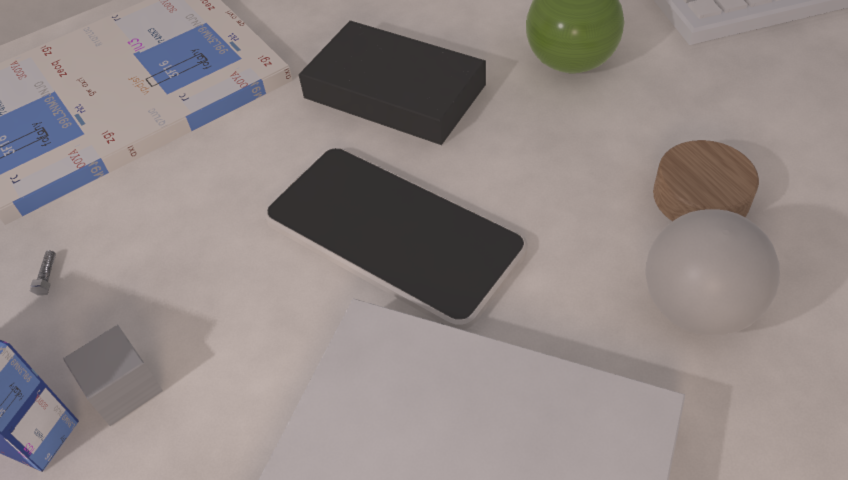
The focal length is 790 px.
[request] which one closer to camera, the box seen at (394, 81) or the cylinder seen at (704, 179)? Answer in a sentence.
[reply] The box seen at (394, 81) and the cylinder seen at (704, 179) differ in depth, and the closer of them is the cylinder.
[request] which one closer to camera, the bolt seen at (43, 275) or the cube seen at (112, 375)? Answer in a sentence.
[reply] The bolt seen at (43, 275) and the cube seen at (112, 375) differ in depth, and the closer of them is the cube.
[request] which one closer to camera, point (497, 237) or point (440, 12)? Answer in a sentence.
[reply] Point (497, 237) and point (440, 12) differ in depth, and the closer of them is point (497, 237).
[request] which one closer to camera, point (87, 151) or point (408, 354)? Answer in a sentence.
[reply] Point (87, 151) and point (408, 354) differ in depth, and the closer of them is point (408, 354).
